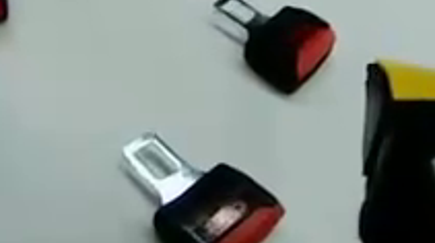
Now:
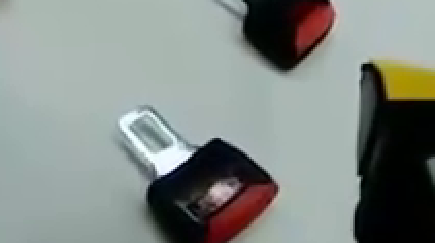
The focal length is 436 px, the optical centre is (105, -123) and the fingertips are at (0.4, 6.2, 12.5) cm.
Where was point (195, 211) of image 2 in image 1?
[202, 235]
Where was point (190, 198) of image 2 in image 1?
[197, 223]
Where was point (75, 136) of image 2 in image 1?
[78, 165]
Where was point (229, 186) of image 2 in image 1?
[235, 209]
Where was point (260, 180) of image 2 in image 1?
[266, 202]
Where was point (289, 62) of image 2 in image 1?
[291, 86]
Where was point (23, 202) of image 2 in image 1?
[28, 230]
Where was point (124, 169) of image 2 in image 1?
[129, 196]
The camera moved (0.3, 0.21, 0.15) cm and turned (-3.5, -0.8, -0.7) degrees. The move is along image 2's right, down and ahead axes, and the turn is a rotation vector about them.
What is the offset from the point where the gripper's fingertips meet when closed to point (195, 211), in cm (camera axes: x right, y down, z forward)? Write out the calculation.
Match in image 1: (202, 235)
Lens distortion: too large to triangulate
Estimated depth ≈ 14.3 cm
Right of the camera ≈ 3.8 cm
Down from the camera ≈ 14.3 cm
From the fingertips = (right, down, depth) − fingertips = (3.8, 14.3, 14.3) − (0.4, 6.2, 12.5) = (3.4, 8.1, 1.8) cm
If I closed now, would that point be between the fingertips? no
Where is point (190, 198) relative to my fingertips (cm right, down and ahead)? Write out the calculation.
Match in image 1: (197, 223)
Lens distortion: too large to triangulate
Estimated depth ≈ 14.9 cm
Right of the camera ≈ 3.7 cm
Down from the camera ≈ 14.0 cm
From the fingertips = (right, down, depth) − fingertips = (3.7, 14.0, 14.9) − (0.4, 6.2, 12.5) = (3.3, 7.8, 2.4) cm
If I closed now, would that point be between the fingertips? no
